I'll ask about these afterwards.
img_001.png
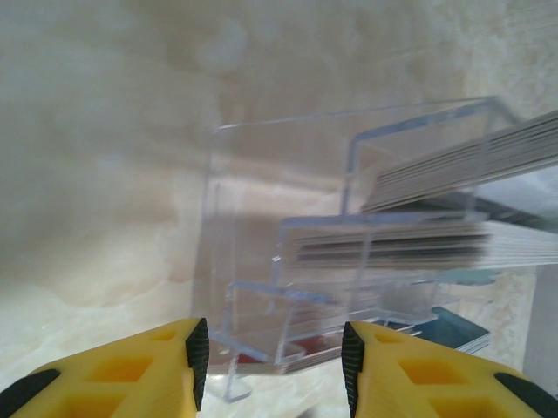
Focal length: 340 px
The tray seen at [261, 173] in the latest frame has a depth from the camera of 152 millimeters.
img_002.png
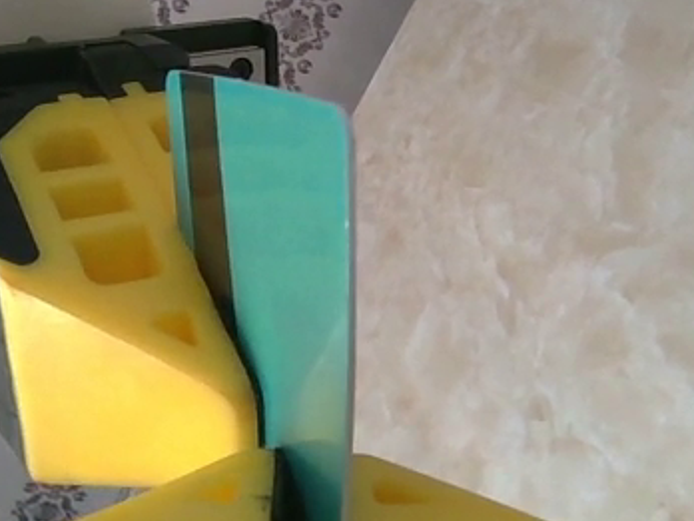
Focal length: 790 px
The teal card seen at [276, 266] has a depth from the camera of 79 millimeters.
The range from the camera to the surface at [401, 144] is 632 millimeters.
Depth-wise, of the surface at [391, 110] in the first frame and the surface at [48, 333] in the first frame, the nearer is the surface at [48, 333] in the first frame.
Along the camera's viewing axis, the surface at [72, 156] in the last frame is 121 millimeters out.
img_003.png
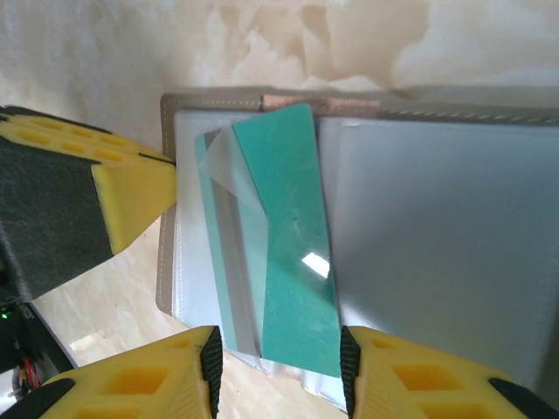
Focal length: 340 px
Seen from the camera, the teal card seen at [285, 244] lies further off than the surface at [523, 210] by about 35 millimeters.
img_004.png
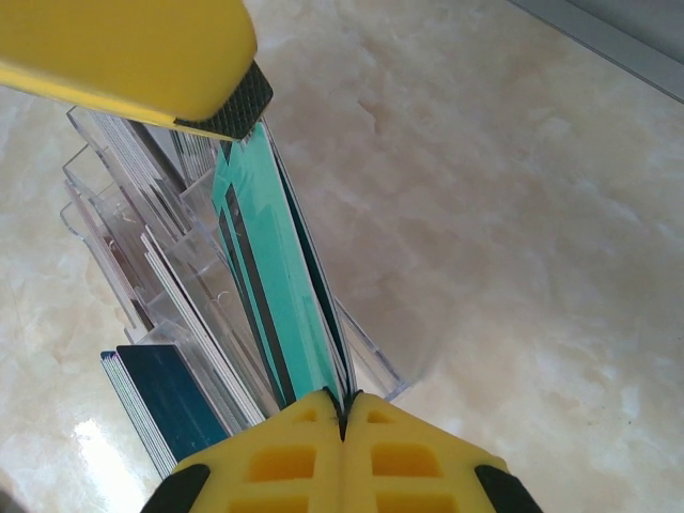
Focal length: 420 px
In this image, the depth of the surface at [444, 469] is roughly 62 millimeters.
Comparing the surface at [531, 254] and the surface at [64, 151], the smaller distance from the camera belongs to the surface at [531, 254].
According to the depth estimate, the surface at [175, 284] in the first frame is 131 millimeters from the camera.
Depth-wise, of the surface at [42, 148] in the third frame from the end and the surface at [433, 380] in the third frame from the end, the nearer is the surface at [42, 148] in the third frame from the end.
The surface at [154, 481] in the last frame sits 218 millimeters from the camera.
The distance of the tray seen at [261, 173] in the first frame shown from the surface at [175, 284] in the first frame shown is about 59 millimeters.
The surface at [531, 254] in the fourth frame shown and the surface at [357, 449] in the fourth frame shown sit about 180 millimeters from each other.
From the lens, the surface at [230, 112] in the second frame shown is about 83 millimeters away.
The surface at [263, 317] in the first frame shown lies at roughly 162 millimeters from the camera.
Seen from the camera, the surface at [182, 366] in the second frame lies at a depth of 95 millimeters.
